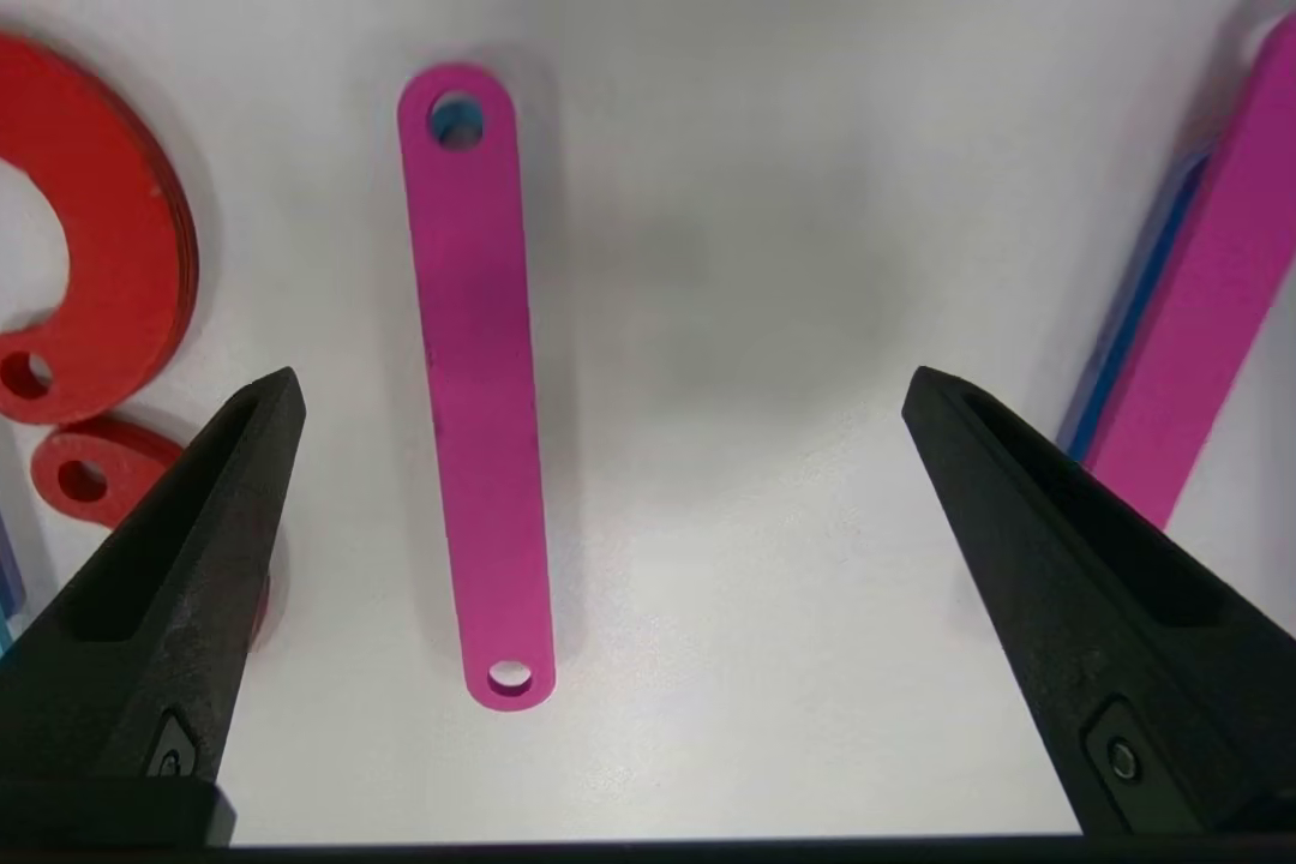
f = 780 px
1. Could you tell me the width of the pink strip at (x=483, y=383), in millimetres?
About 20 mm.
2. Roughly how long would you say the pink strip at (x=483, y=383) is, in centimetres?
13.0 cm end to end.
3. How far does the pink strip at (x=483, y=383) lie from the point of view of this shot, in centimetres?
Maybe 14.4 cm.
